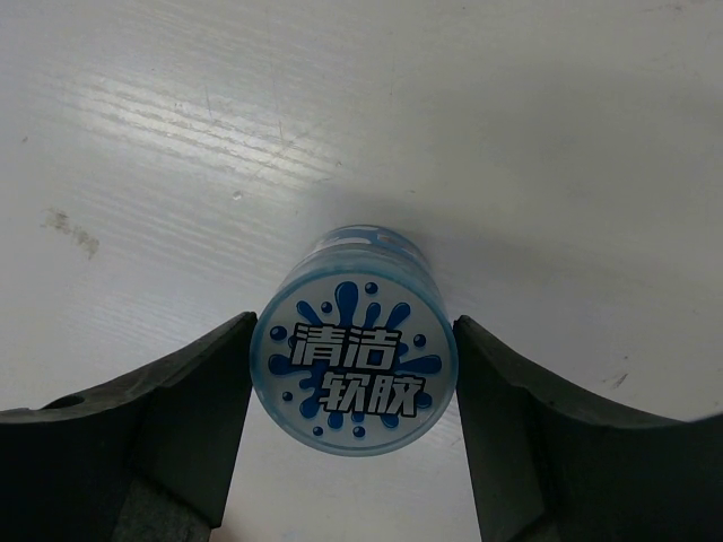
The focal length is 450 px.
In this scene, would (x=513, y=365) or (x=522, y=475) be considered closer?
(x=522, y=475)

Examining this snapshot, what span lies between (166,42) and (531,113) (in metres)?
0.149

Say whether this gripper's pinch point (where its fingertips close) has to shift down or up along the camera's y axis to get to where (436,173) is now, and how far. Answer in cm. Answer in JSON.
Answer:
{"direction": "up", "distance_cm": 5.9}

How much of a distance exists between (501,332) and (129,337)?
174 mm

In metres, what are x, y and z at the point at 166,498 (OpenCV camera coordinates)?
(-0.039, 0.043, 0.082)

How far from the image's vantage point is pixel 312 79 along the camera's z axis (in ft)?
0.581

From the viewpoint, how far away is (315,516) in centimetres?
23.3

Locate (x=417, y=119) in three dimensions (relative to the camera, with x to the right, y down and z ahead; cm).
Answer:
(1.9, -6.0, 18.0)

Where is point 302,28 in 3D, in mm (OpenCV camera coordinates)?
(-27, -94, 172)

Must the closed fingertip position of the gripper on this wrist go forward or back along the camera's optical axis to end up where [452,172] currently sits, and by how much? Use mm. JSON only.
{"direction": "forward", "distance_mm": 36}

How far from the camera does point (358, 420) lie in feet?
0.434

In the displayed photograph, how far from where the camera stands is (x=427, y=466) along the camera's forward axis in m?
0.223

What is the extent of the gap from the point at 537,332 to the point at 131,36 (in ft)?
0.696

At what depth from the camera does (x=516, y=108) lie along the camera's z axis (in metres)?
0.178

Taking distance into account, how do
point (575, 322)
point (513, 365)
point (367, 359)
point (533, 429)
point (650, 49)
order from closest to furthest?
point (533, 429), point (513, 365), point (367, 359), point (650, 49), point (575, 322)

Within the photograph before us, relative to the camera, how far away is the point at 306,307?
0.126 m

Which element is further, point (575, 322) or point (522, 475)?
point (575, 322)

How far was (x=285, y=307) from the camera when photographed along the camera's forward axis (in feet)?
0.414

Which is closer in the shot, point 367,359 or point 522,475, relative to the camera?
point 522,475

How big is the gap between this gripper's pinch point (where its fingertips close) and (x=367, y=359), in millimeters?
22

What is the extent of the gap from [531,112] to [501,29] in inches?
1.33

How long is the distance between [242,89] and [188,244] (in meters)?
0.070

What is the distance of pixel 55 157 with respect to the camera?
0.187 metres

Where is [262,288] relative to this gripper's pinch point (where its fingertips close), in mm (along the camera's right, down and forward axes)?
(-43, -10, 51)

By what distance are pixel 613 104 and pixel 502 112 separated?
45mm

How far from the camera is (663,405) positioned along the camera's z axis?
21.1 centimetres

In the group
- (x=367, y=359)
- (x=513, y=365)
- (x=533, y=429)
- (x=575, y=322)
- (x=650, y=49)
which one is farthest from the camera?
(x=575, y=322)
